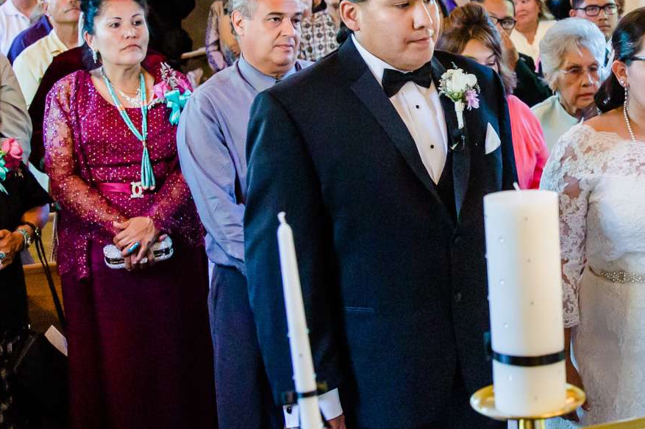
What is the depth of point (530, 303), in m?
1.093
